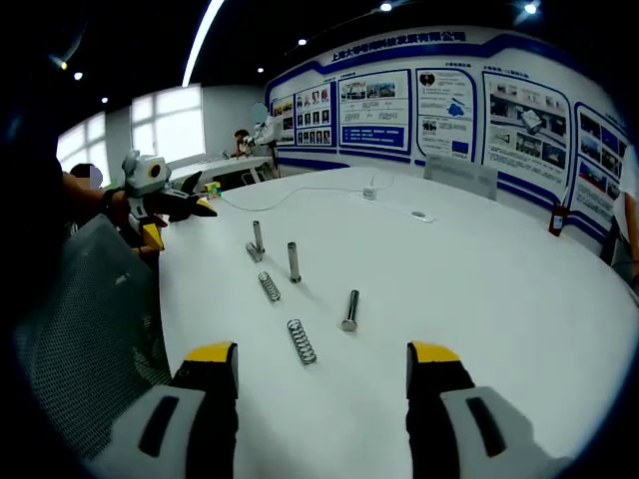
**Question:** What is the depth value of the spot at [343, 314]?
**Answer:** Around 239 millimetres.

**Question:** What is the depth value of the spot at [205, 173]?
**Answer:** Around 1787 millimetres.

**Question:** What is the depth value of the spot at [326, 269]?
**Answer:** Around 318 millimetres.

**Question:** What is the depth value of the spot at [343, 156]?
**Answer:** Around 2737 millimetres.

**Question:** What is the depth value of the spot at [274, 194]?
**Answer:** Around 708 millimetres.

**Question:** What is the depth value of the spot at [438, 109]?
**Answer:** Around 1504 millimetres.

